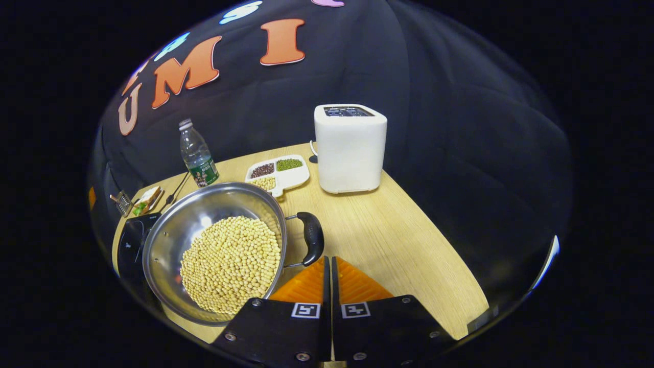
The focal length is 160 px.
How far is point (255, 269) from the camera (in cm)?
17.1
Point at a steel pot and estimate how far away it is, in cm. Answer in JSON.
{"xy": [205, 204], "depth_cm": 23.6}
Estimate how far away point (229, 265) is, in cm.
17.2
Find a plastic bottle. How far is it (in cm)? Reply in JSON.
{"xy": [197, 153], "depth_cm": 23.4}
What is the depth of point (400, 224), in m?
0.237
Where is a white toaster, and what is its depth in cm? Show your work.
Position in the image: (349, 148)
Endpoints: (316, 149), (385, 147)
Size in the image = √((385 - 316)² + (149 - 147)²) = 69 px
True size ≈ 11.2 cm
Depth = focal length · true size / size in the image = 160 · 11.2 / 69 = 26.0 cm
